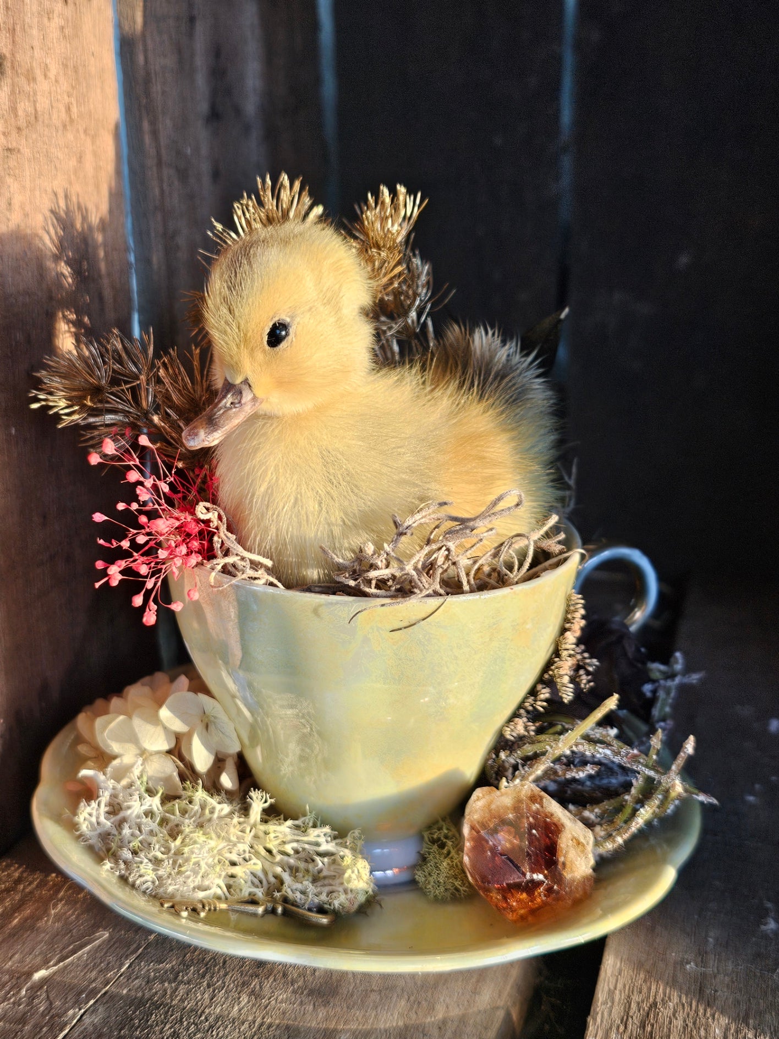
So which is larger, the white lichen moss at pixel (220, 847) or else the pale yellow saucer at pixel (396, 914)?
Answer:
pale yellow saucer
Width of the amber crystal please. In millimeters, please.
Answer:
25
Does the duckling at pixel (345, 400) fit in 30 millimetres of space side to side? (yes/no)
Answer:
No.
